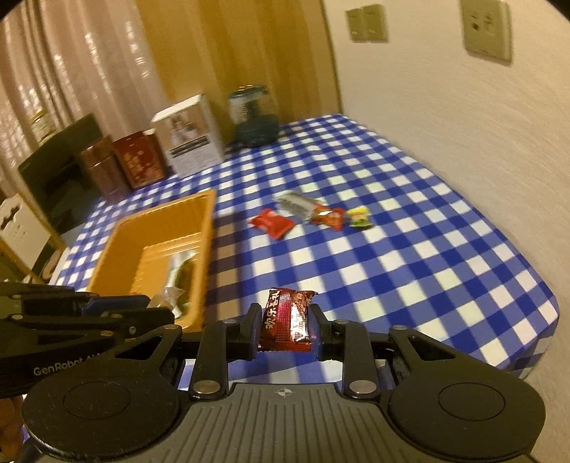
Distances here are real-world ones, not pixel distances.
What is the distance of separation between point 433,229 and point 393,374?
31.5 cm

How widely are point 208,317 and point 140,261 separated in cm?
21.3

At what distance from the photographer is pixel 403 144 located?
48.4 centimetres

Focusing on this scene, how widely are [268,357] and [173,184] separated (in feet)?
1.748

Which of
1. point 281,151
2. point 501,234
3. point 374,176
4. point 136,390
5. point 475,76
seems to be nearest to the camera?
point 136,390

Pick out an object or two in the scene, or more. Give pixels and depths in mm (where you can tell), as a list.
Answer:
- tray (200,214)
- dark red snack packet (287,319): 137 mm

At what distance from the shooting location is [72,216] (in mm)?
824

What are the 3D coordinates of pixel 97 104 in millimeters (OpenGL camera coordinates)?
(-1095, 857, -1155)

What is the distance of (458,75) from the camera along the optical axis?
25.0 centimetres

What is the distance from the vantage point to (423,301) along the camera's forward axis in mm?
257

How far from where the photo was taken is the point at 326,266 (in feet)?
1.081

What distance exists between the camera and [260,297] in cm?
31.8

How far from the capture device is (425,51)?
28.7 centimetres

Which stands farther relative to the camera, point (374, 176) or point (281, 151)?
point (281, 151)

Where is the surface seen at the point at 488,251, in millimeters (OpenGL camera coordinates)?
(276, -7, -270)

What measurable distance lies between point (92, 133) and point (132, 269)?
0.814m

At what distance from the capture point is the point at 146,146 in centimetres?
59.4
